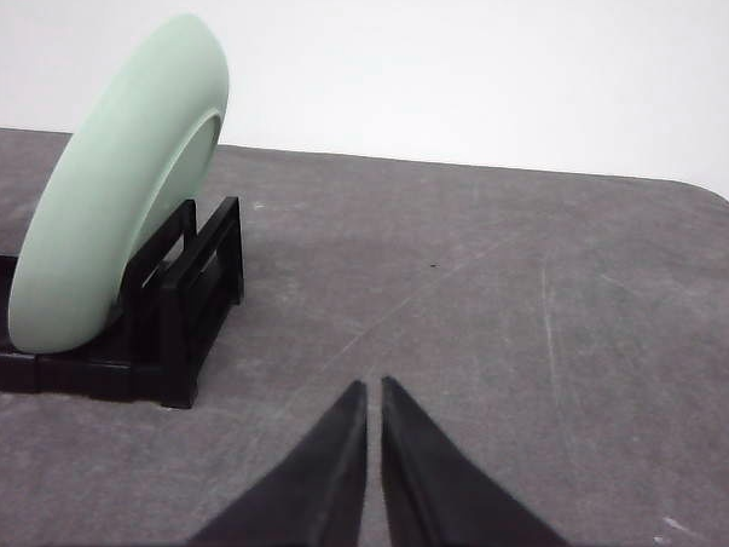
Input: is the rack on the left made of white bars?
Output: No, the rack's bars are black.
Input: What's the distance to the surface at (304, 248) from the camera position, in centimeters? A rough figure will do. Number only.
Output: 47
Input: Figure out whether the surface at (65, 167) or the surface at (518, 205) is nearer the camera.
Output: surface at (65, 167)
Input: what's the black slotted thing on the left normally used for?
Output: It's a rack for holding dishes upright.
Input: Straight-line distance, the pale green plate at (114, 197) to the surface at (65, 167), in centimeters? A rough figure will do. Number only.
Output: 2
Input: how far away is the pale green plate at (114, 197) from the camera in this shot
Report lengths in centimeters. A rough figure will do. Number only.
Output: 23
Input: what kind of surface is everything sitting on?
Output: a dark grey, scuffed tabletop
